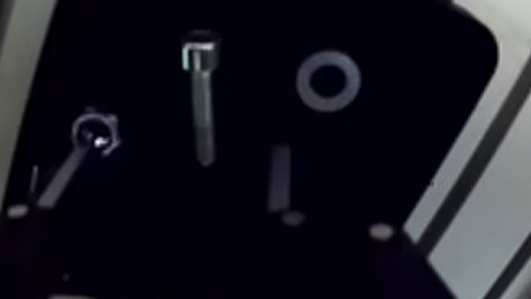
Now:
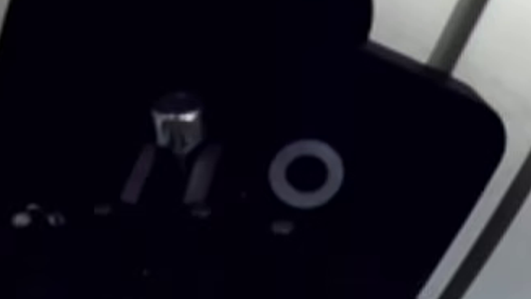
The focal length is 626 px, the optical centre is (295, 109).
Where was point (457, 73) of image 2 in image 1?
[457, 0]
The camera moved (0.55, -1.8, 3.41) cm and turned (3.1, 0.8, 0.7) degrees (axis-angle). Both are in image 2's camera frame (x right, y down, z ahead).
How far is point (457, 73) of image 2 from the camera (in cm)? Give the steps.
Match in image 1: (457, 0)
Lens distortion: too large to triangulate
Estimated depth ≈ 19.3 cm
